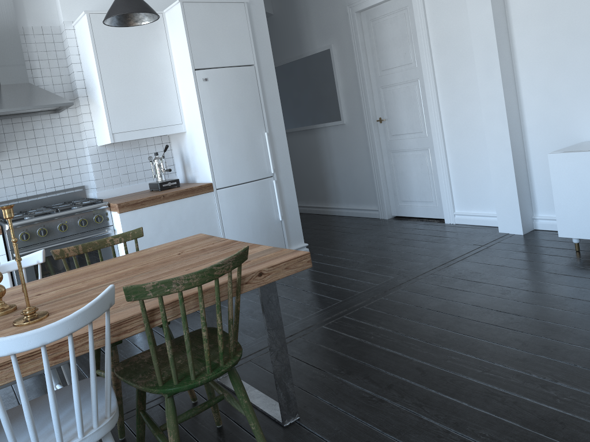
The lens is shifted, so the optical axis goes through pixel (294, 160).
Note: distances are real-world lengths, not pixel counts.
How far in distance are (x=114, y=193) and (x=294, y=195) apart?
62.4 inches

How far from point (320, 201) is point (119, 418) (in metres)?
4.70

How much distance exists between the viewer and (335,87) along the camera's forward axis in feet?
20.0

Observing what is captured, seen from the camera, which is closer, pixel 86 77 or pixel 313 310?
pixel 313 310

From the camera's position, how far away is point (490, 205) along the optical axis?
185 inches

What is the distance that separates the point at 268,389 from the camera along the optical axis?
244cm

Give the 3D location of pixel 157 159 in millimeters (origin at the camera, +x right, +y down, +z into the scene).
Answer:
(-1173, -12, 4312)

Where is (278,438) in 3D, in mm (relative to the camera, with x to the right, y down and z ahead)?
(-68, 1120, 2040)

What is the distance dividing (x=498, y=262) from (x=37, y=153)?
146 inches

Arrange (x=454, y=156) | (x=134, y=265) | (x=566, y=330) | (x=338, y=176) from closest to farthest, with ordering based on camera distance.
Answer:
1. (x=134, y=265)
2. (x=566, y=330)
3. (x=454, y=156)
4. (x=338, y=176)

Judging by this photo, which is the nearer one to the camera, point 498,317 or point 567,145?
point 498,317

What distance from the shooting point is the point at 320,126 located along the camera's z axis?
6.44m

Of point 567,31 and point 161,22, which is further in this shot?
point 161,22

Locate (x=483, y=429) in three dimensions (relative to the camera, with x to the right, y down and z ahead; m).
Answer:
(0.70, 1.00, 1.88)

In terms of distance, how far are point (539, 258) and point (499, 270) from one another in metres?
0.36

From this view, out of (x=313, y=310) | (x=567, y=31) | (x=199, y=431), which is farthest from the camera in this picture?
(x=567, y=31)

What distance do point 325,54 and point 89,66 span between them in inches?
115

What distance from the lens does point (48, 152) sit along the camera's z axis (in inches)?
166

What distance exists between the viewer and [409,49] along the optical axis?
521 centimetres

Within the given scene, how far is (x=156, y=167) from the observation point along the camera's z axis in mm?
4315

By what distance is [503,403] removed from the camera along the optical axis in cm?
202

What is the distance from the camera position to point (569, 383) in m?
2.08

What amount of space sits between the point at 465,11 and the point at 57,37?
357 centimetres
